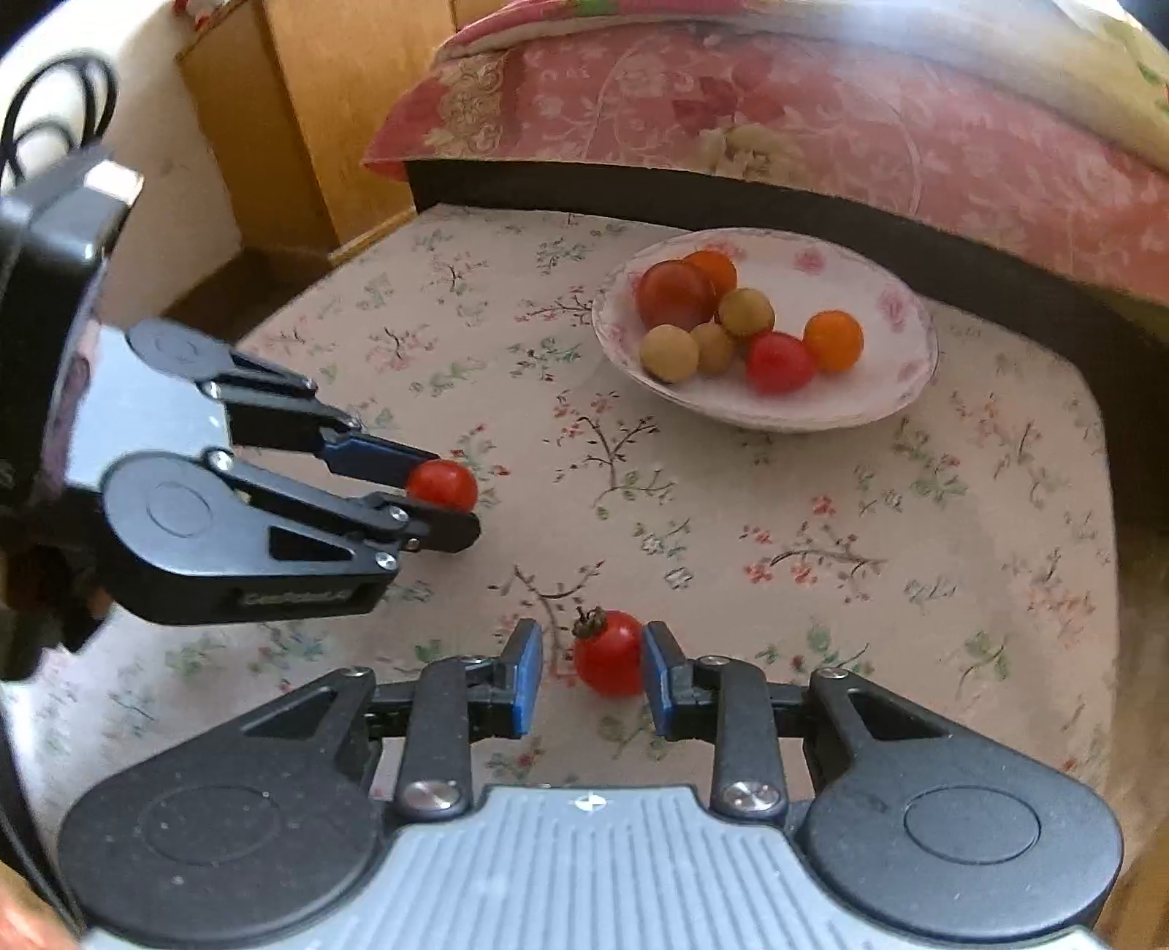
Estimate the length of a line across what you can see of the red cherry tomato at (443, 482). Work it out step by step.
Physical size ≈ 2.8 cm
Opposite edges: (411, 473), (478, 492)
Size in the image = √((478 − 411)² + (492 − 473)²) = 70 px
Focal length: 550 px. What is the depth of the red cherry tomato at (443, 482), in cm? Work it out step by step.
Distance = focal length × physical size ÷ size in the image = 550 × 2.8 ÷ 70 = 22.0 cm
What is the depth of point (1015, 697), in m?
0.150
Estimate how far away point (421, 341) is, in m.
0.327
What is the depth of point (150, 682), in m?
0.197
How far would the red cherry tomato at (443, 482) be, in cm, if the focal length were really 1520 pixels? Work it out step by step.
Distance = focal length × physical size ÷ size in the image = 1520 × 2.8 ÷ 70 = 60.8 cm
